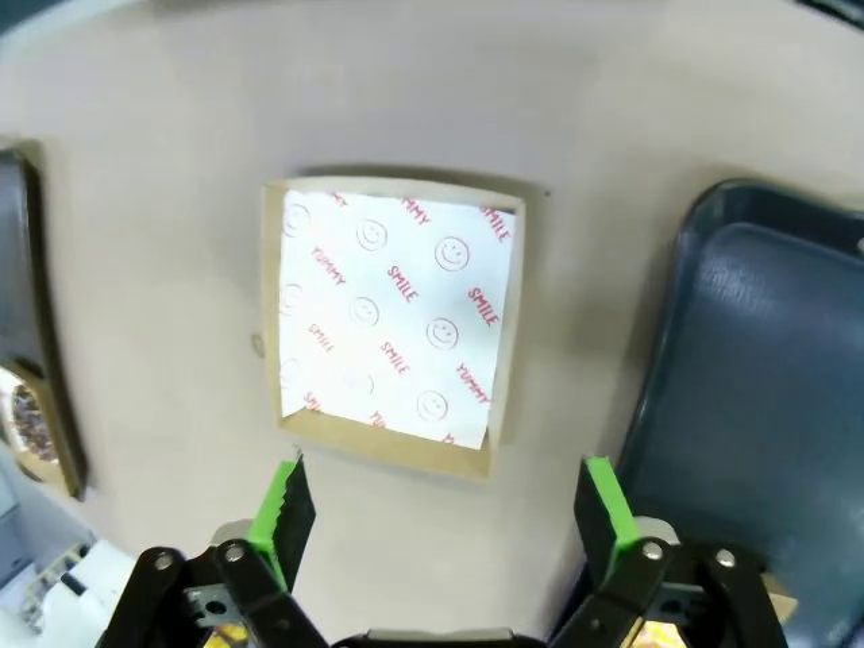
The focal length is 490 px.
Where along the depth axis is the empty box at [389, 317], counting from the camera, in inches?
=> The camera is 10.5 in from the empty box at [389, 317].
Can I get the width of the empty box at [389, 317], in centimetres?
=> It's about 13.5 cm across.
